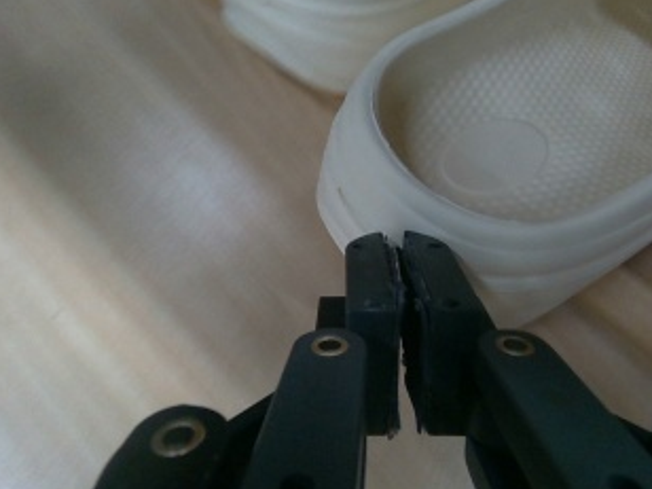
Q: Give the 3D distance separating the spot at (449, 223) and the spot at (132, 297). I need it in centimeters. Digits only.
A: 10.3
Q: Estimate how far the spot at (89, 303) lies from the spot at (591, 278) in the physical scene. I need it in centimeters. Digits only.
A: 16.3
Q: Which is at less depth: the spot at (132, 297) or the spot at (449, 223)?
A: spot at (449, 223)
Q: Is the spot at (227, 337) less than 8 cm out from the lens? (yes/no)
A: no
Q: How far off is the spot at (87, 212) from whoever took this picture, in centimeters? Digits only.
A: 16.4
Q: Need depth of the spot at (424, 473) from the camera. I need it in centimeters. Digits only.
A: 13.2
Q: Along the viewing direction, how far away is the spot at (591, 278), in centimeters? Digits only.
A: 14.8
Q: Tell me the distance from the viewpoint to the spot at (89, 303). I need it in centimeters. Digits only.
A: 15.0
